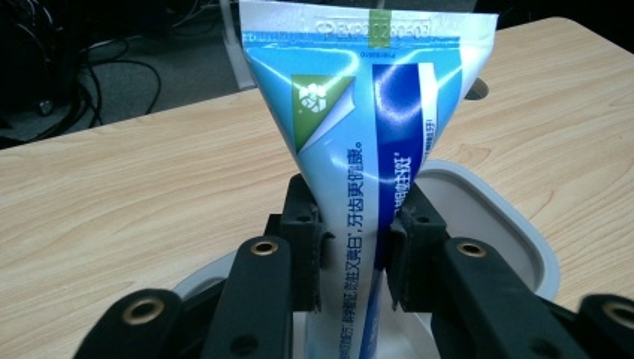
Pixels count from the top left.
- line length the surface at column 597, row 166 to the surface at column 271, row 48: 0.358 m
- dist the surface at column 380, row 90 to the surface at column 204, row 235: 0.214 m
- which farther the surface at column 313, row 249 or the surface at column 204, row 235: The surface at column 204, row 235
